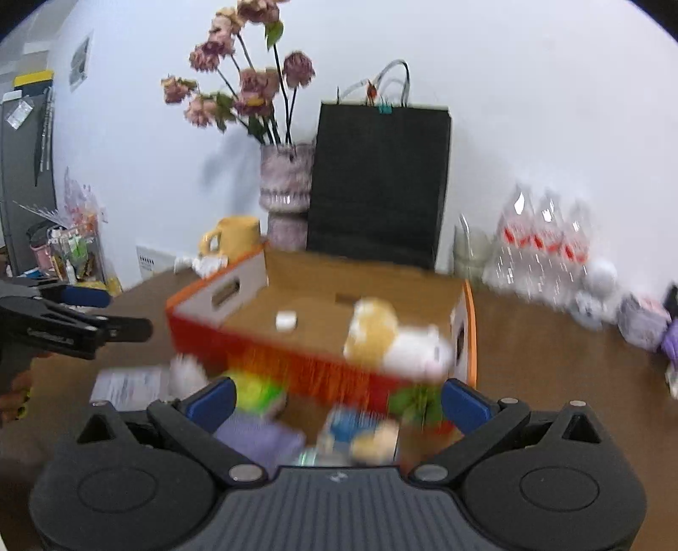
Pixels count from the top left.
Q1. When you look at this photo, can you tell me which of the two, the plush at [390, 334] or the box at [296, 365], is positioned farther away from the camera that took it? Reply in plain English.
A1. My answer is the plush.

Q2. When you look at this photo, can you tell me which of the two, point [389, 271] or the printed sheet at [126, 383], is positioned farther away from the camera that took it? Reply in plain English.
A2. My answer is point [389, 271].

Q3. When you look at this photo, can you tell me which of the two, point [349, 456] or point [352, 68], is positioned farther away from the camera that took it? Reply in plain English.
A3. My answer is point [352, 68].

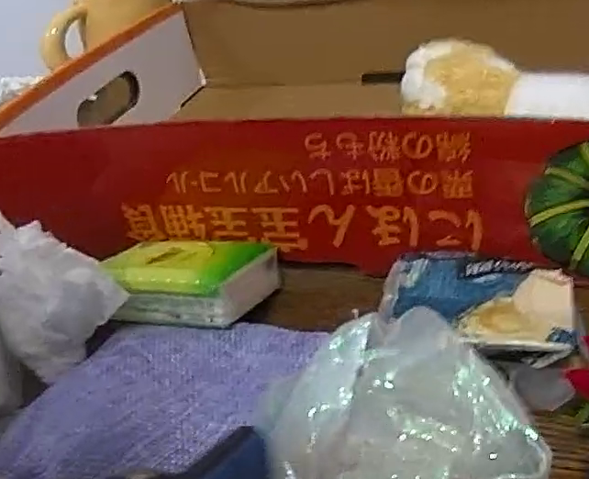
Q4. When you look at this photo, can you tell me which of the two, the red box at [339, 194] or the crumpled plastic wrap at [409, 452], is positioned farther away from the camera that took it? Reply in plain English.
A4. My answer is the red box.

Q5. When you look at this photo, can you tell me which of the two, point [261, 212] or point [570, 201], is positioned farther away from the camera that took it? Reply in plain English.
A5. My answer is point [261, 212].

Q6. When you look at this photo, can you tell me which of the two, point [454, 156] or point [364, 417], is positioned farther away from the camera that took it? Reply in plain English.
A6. My answer is point [454, 156].

